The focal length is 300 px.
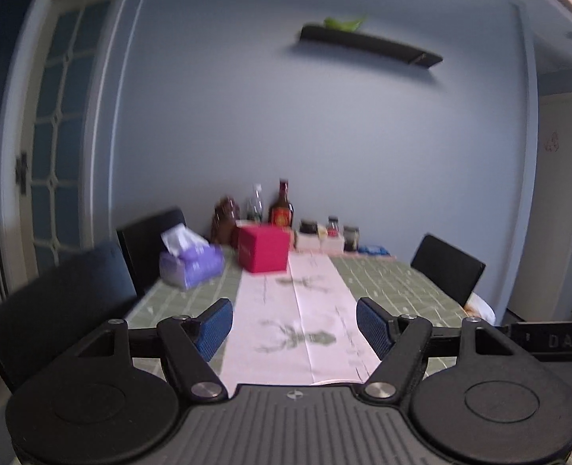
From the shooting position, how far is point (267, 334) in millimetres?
540

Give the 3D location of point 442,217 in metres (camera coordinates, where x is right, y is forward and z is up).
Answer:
(0.727, 1.239, 0.071)

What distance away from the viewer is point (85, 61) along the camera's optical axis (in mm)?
1095

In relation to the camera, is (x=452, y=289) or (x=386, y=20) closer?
(x=452, y=289)

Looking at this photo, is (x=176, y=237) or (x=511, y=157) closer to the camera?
(x=176, y=237)

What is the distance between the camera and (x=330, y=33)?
0.984 meters

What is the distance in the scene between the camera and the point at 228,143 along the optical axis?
1129mm

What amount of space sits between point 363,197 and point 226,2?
1068 mm

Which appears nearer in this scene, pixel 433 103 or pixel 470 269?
pixel 470 269

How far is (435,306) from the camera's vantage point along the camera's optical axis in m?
0.696

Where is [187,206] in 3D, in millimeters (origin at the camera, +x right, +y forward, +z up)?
(-407, 1172, 109)

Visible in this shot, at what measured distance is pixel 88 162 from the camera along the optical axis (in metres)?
1.094

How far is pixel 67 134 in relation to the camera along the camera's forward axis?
118.9cm

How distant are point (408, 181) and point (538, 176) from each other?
6.598 feet

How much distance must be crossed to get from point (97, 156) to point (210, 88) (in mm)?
593

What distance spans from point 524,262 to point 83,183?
133.51 inches

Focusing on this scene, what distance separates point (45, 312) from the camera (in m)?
0.321
